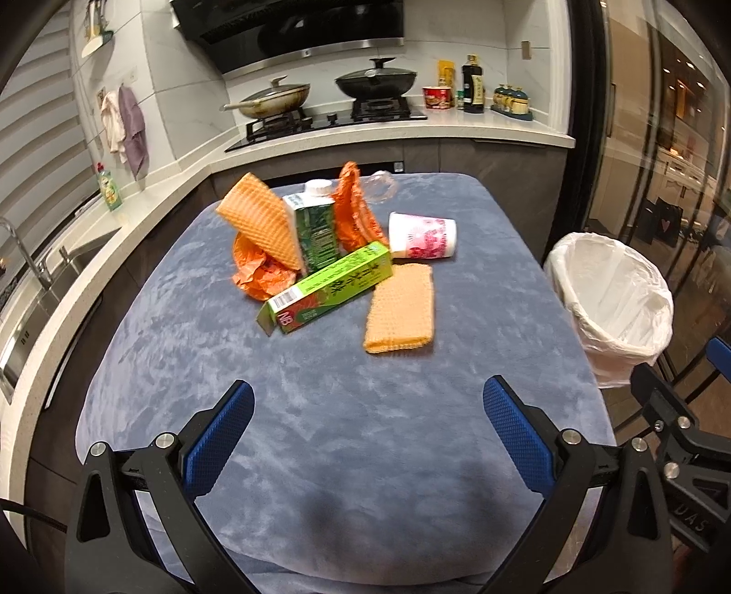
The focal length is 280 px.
Operator: How wide must the gripper open to fit around the long green box at x=327, y=289? A rough figure will do. Use a full sentence.
Robot: The long green box at x=327, y=289 is approximately 5 centimeters in width.
Operator: Looking at this picture, how long is the long green box at x=327, y=289? A rough figure will do. Use a full sentence.
Robot: At full length, the long green box at x=327, y=289 measures close to 17 centimeters.
Operator: I want to know how far the upright green carton at x=315, y=228 is from the camera. A rough figure will do. Use a full sentence.
Robot: The camera depth at the upright green carton at x=315, y=228 is 29 centimeters.
Operator: Which is nearer in depth, the long green box at x=327, y=289 or the blue-grey cloth-covered table at x=346, y=411? Use a full sentence.
Robot: Depth-wise, of the long green box at x=327, y=289 and the blue-grey cloth-covered table at x=346, y=411, the nearer is the blue-grey cloth-covered table.
Operator: Please estimate how far the upright green carton at x=315, y=228 lies from the long green box at x=327, y=289. A rough figure will do. Use a full sentence.
Robot: Taking depth into account, the upright green carton at x=315, y=228 and the long green box at x=327, y=289 are 7 centimeters apart.
